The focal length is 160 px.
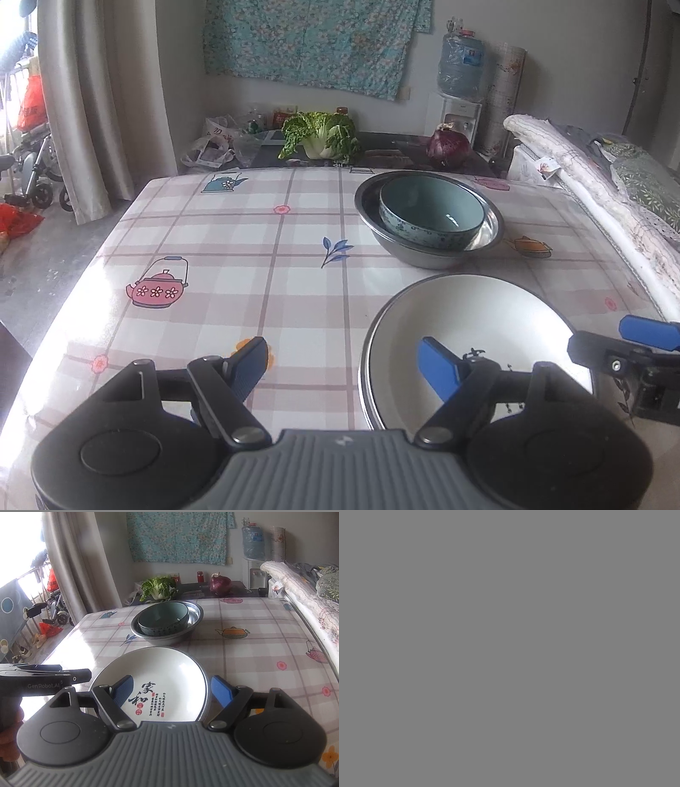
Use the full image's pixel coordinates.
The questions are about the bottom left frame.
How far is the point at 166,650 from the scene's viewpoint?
0.28m

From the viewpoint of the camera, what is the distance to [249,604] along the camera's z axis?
1.426ft

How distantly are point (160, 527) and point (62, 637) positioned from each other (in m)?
1.83

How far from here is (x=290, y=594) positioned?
42.2 cm

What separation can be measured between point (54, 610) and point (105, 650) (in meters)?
1.60

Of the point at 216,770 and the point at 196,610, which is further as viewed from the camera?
the point at 196,610

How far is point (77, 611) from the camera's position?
1.46m

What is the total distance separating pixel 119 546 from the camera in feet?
5.38

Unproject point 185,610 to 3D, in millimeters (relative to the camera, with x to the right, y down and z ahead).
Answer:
(31, -69, 353)

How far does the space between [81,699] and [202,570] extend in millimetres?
2105

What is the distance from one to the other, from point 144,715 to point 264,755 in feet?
0.67

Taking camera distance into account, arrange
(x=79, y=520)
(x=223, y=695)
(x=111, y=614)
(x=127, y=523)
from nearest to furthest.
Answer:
(x=223, y=695) → (x=111, y=614) → (x=79, y=520) → (x=127, y=523)

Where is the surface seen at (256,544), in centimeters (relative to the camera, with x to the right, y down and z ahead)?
(94.6, -107.6, 133.3)

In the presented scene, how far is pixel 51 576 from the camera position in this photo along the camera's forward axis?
59.04 inches

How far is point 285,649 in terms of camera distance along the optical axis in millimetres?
265

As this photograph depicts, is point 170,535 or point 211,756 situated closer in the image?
point 211,756

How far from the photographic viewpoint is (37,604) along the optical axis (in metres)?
1.40
